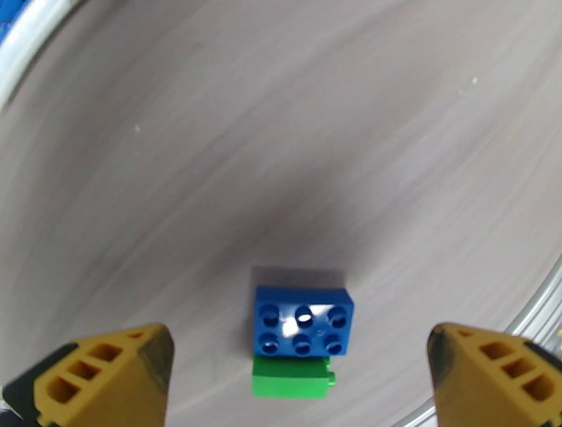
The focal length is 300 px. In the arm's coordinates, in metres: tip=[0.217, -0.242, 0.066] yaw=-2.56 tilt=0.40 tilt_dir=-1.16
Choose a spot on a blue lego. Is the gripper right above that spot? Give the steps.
Blue lego: at (297, 322)
Spot straight below the gripper: (292, 301)
Error right in the image ~ 0.002 m
Error up in the image ~ -0.010 m
Image right, in the arm's axes = (cos(yaw), sin(yaw)) = (cos(-2.56), sin(-2.56)) = (-0.836, -0.549)
Image up, in the arm's axes = (-sin(yaw), cos(yaw)) = (0.549, -0.836)
Move = error right * image right + error up * image up = 0.002 * (-0.836, -0.549) + (-0.010) * (0.549, -0.836) = (-0.007, 0.007) m
New position = tip + move = (0.217, -0.242) + (-0.007, 0.007) = (0.210, -0.235) m
Distance to move = sqrt((-0.007)**2 + 0.007**2) = 0.010 m
Lined up (within 0.02 m)? 0.010 < 0.02, so yes
